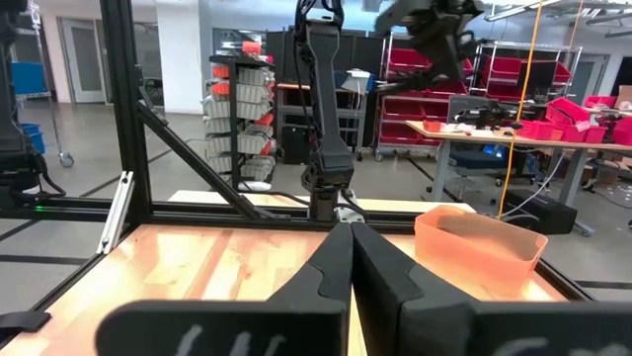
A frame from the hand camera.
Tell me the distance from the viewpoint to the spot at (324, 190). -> It's about 2.0 ft away.
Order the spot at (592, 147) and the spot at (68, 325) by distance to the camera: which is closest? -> The spot at (68, 325) is the nearer one.
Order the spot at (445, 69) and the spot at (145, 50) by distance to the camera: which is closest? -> That's the spot at (445, 69).
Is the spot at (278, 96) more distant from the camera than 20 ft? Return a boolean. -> False
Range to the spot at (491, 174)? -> Looks like 11.8 ft.
